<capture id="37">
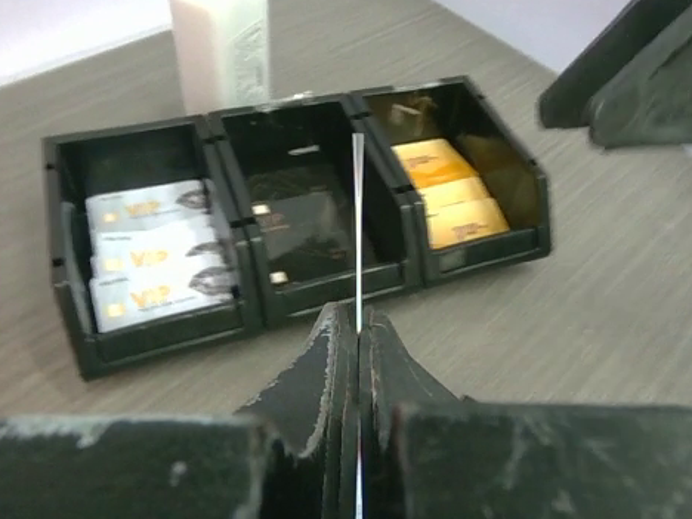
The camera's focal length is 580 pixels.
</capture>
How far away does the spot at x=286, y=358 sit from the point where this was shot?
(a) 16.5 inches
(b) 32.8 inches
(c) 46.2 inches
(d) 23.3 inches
a
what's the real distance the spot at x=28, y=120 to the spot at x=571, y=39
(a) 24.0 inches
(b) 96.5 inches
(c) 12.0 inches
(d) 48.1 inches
a
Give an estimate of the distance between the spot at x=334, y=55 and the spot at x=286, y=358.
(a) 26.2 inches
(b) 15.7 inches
b
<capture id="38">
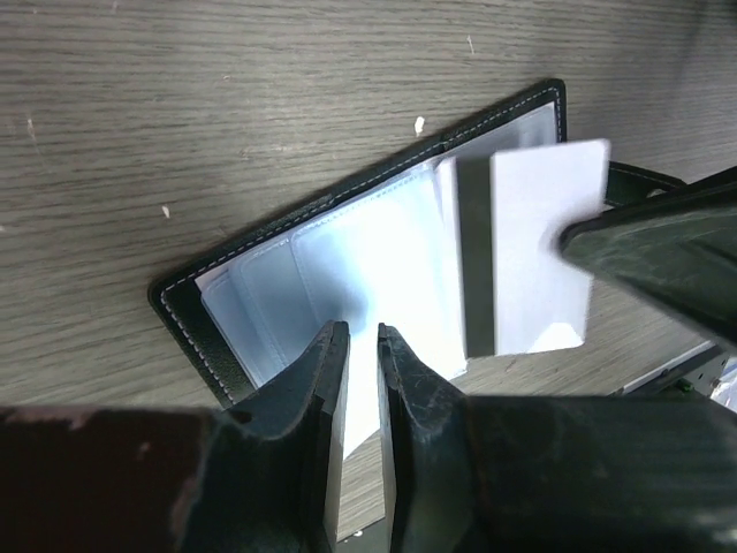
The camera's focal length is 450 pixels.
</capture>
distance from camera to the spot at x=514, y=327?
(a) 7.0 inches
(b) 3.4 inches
a
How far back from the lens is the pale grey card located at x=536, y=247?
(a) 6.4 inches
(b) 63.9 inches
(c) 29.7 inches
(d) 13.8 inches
a
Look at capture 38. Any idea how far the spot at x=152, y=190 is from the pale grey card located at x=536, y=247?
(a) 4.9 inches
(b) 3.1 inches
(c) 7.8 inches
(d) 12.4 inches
a
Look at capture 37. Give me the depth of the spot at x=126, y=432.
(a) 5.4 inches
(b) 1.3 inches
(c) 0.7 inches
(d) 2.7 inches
b
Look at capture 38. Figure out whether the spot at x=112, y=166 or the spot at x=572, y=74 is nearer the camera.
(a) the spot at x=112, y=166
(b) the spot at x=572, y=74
a
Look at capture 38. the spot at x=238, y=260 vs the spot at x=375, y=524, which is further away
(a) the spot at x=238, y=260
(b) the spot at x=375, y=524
b
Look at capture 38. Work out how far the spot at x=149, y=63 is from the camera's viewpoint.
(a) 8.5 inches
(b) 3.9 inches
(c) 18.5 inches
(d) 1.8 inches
b
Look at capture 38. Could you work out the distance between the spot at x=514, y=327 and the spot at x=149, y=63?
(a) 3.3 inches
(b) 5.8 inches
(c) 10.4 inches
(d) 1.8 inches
b
